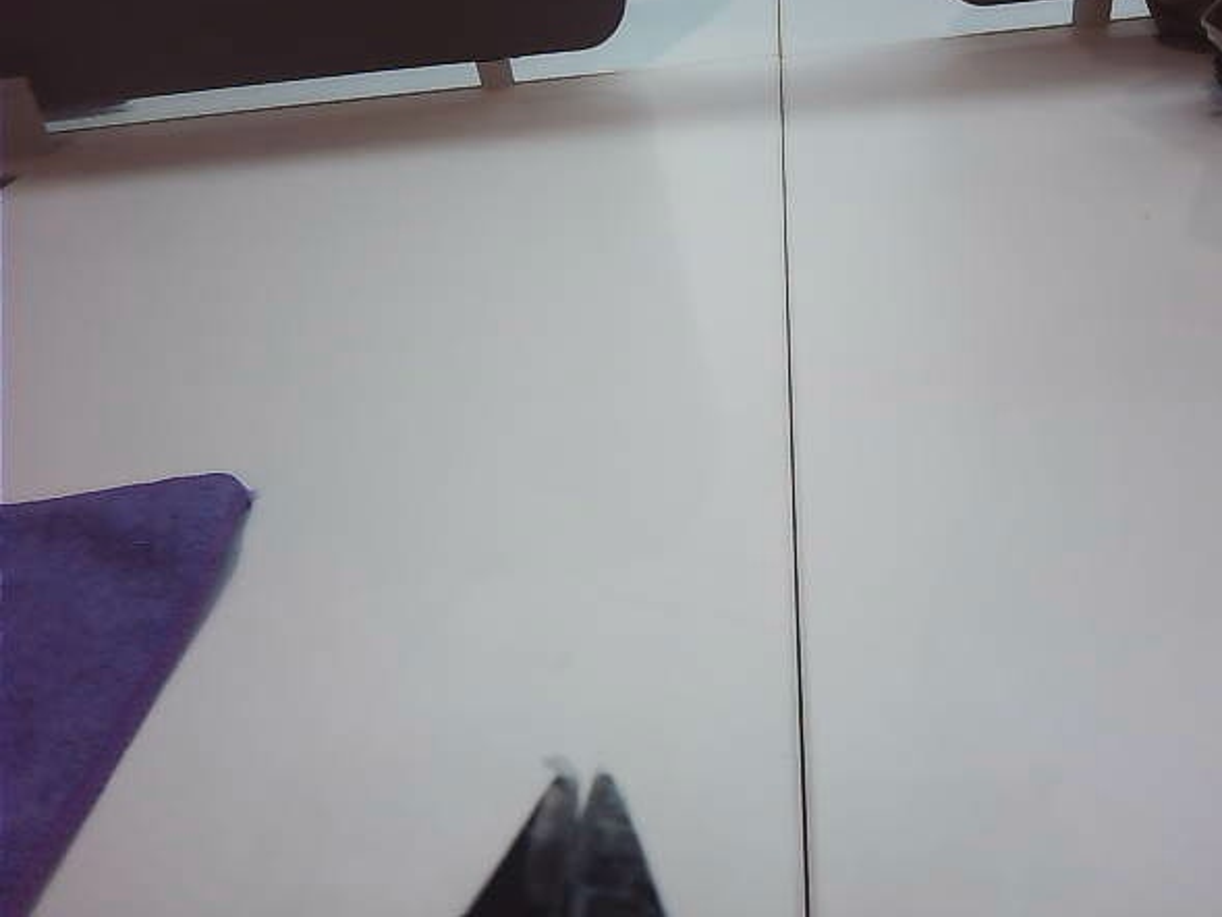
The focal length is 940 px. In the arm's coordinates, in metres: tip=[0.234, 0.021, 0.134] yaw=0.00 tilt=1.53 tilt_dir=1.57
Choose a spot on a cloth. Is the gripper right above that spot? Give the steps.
Cloth: at (113, 573)
Going straight down, the gripper lands: below the image
Error right in the image ≈ -0.192 m
Error up in the image ≈ 0.165 m
Image right, in the arm's axes = (cos(yaw), sin(yaw)) = (cos(0.00), sin(0.00)) = (1.000, 0.000)
Image up, in the arm's axes = (-sin(yaw), cos(yaw)) = (0.000, 1.000)
Move = error right × image right + error up × image up = -0.192 × (1.000, 0.000) + 0.165 × (0.000, 1.000) = (-0.192, 0.165) m
New position = tip + move = (0.234, 0.021) + (-0.192, 0.165) = (0.042, 0.186) m
Length of the move = √((-0.192)² + 0.165²) = 0.253 m
Lined up (within 0.02 m)? 0.253 ≥ 0.02, so no
